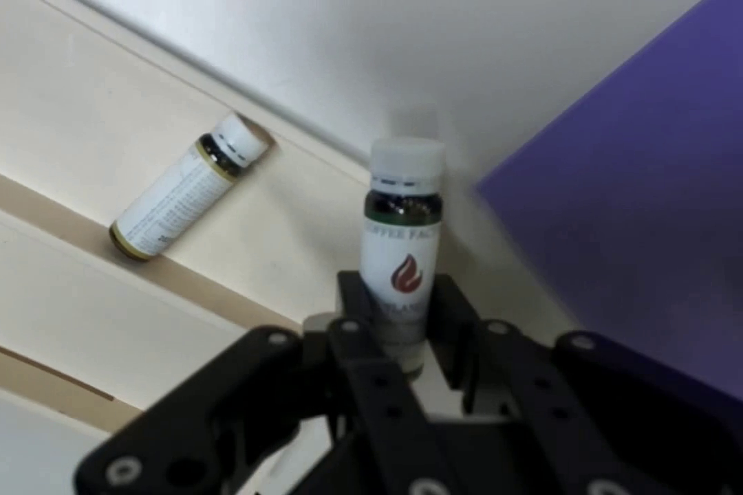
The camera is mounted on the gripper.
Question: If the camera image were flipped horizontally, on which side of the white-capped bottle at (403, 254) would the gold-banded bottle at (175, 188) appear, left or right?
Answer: Right.

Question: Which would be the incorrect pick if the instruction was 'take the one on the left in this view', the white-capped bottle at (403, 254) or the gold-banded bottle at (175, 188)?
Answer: The white-capped bottle.

